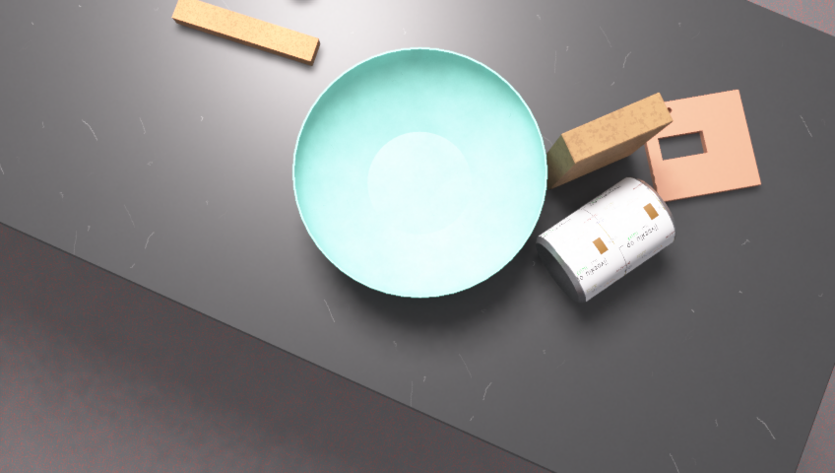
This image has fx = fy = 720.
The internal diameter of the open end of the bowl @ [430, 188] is 9 inches.
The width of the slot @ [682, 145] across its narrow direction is 1 inch.
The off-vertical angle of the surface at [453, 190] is 90 degrees.
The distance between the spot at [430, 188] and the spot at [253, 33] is 9 inches.
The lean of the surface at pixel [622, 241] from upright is 76 degrees.
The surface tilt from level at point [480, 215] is 31 degrees.
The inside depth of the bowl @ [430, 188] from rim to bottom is 2 inches.
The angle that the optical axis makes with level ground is 83 degrees.
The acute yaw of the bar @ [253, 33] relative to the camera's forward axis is 74 degrees.
